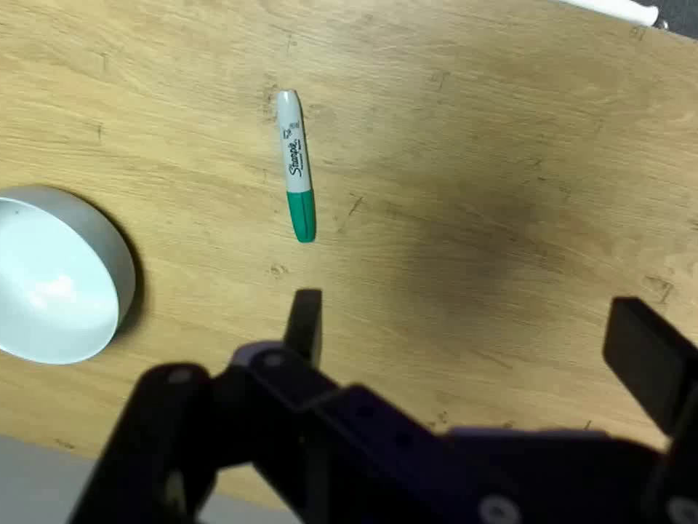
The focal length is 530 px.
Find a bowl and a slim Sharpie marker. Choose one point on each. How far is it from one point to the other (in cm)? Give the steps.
Bowl: at (31, 263), depth ≈ 55.6 cm
Slim Sharpie marker: at (299, 193), depth ≈ 47.5 cm
Gap across the image ≈ 29.4 cm
Depth gap = 55.6 - 47.5 = 8.1 cm
Distance = √(gap across the image² + depth gap²) = √(29.4² + 8.1²) = 30.5 cm
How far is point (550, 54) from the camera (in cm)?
41.1
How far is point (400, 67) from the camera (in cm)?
42.7
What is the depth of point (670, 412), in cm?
12.9
